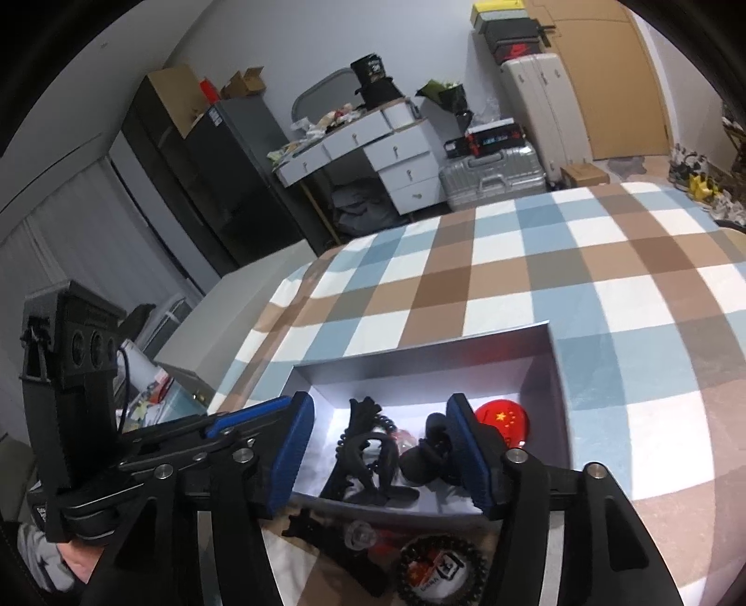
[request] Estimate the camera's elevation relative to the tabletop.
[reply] ~176mm.
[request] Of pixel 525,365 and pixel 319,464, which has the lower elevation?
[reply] Pixel 319,464.
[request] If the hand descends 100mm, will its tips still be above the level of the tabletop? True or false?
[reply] False.
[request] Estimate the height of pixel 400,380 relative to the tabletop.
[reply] ~35mm.
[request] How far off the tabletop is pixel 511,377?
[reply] ~21mm.
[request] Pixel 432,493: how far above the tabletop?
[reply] ~0mm.
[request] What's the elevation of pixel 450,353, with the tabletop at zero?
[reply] ~51mm.
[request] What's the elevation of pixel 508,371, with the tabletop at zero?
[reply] ~27mm.
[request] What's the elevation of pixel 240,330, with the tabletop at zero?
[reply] ~23mm.
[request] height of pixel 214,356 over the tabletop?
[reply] ~31mm.
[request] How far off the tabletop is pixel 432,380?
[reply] ~30mm.
